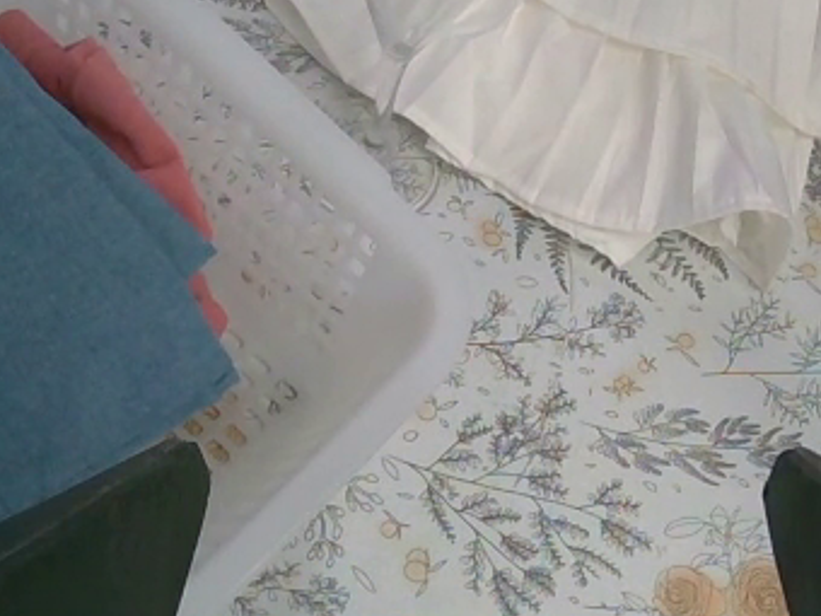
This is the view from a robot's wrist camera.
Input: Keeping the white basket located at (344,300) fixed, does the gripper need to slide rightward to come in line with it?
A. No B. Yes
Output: A.
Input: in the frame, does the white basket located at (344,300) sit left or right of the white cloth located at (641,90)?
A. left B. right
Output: A.
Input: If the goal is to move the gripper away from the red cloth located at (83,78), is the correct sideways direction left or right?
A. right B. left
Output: A.
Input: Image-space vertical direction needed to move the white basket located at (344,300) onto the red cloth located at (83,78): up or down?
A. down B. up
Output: B.
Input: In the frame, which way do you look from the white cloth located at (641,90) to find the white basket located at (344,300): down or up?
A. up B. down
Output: B.
